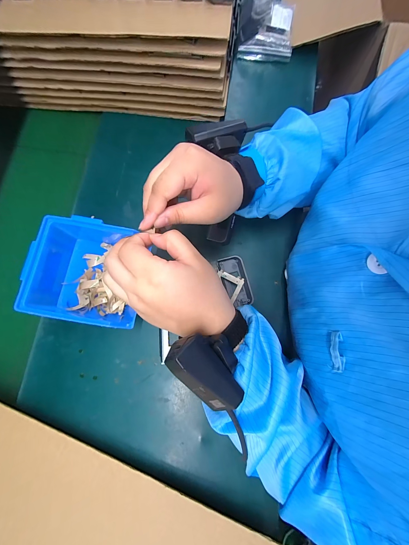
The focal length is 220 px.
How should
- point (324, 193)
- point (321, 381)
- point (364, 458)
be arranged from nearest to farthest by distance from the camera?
point (364, 458), point (321, 381), point (324, 193)

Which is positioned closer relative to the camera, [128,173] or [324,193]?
[324,193]

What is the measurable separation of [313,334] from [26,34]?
50.8cm

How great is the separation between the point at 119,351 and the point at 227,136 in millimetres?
306

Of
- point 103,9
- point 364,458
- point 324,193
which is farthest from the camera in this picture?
point 103,9

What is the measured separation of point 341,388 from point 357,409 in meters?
0.017

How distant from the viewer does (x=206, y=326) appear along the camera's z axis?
20.7 cm

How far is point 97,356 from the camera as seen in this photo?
305 millimetres

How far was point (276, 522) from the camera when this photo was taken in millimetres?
254

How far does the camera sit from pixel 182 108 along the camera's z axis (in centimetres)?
36.7

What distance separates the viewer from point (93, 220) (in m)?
0.277

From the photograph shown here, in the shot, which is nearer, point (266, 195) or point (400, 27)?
point (266, 195)

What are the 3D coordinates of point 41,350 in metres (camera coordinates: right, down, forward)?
(-0.220, 0.106, 0.302)

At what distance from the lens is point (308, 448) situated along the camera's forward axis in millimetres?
215

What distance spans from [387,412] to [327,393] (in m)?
0.043

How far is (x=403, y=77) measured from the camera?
0.753 ft

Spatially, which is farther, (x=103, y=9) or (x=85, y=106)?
(x=85, y=106)

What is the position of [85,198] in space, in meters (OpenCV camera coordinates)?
(-0.188, -0.116, 0.357)

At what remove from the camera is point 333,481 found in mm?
185

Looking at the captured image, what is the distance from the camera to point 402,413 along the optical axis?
143 mm

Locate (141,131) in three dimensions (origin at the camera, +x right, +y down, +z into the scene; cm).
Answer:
(-10.5, -23.5, 37.9)

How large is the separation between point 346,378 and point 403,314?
0.067 metres

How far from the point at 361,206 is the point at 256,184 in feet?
0.357
